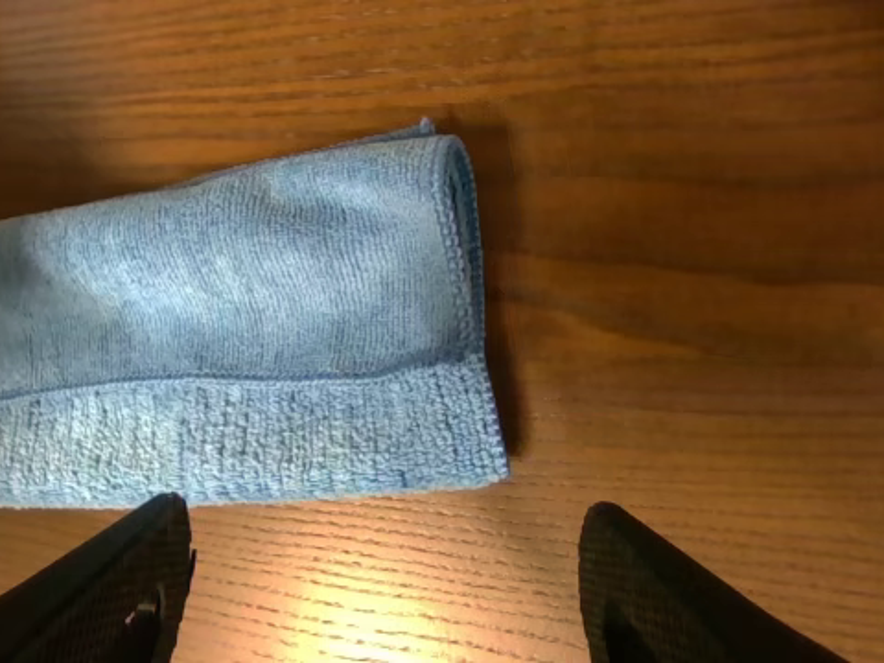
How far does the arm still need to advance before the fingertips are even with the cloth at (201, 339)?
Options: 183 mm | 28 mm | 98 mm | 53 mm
98 mm
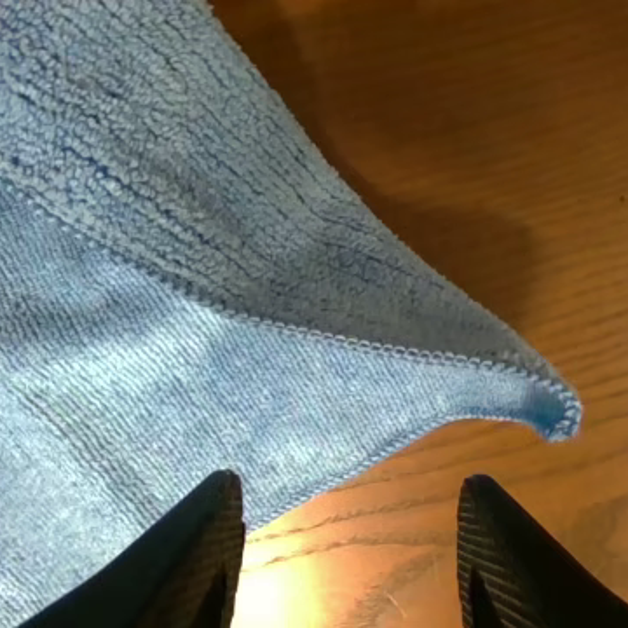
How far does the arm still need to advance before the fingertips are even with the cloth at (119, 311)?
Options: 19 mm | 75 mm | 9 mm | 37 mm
75 mm
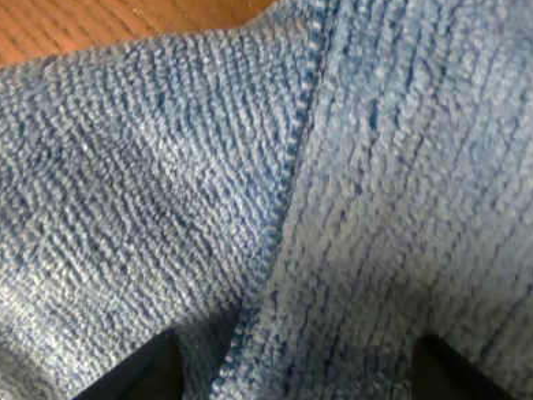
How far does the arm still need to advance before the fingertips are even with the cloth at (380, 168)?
8 mm
